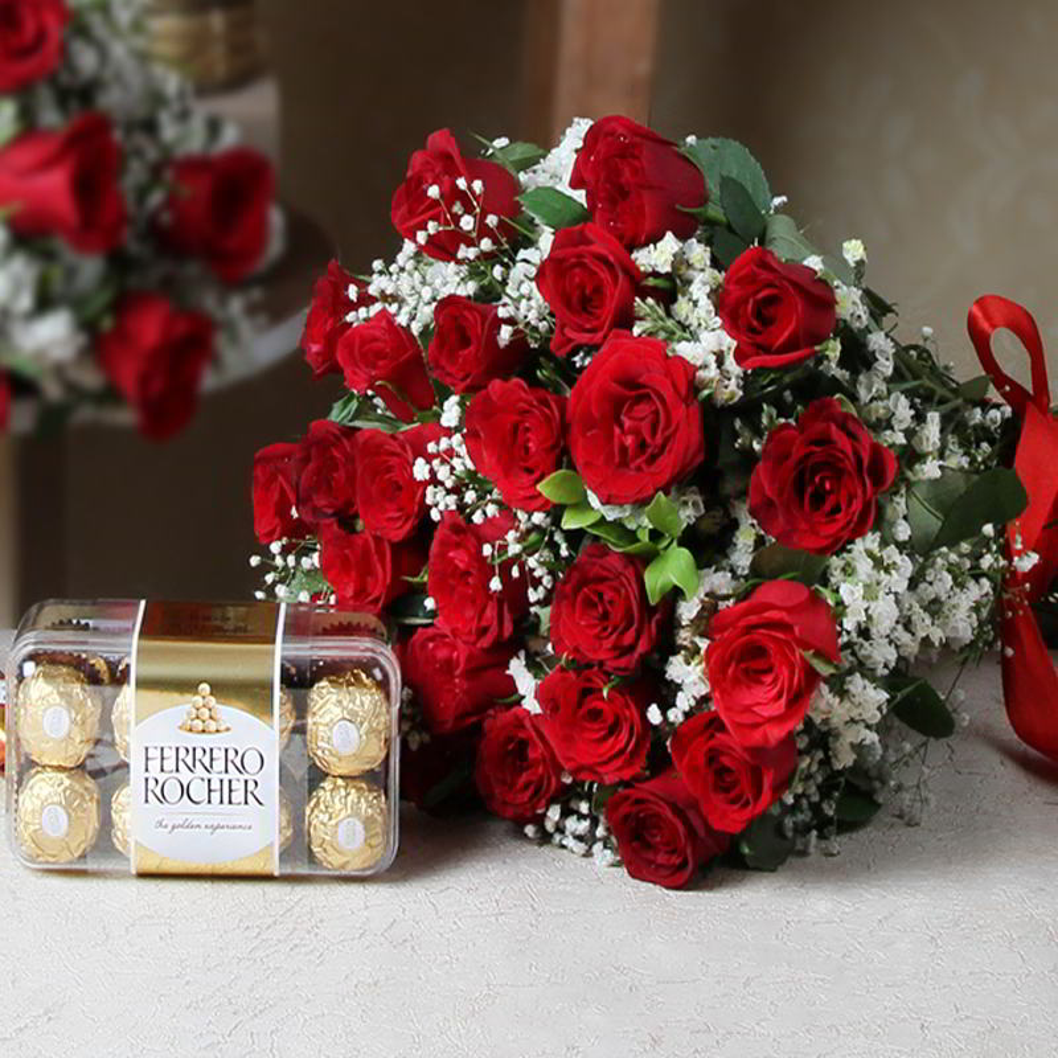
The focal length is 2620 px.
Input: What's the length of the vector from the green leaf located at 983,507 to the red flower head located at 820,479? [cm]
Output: 7.8 centimeters.
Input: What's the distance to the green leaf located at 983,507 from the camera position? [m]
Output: 1.060 meters.
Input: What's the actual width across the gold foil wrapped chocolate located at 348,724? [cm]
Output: 3.2 centimeters.
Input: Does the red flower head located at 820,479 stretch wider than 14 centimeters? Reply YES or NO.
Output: NO.
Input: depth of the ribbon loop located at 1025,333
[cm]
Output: 121.0 centimeters.
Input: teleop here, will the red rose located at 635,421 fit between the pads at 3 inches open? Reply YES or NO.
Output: YES.
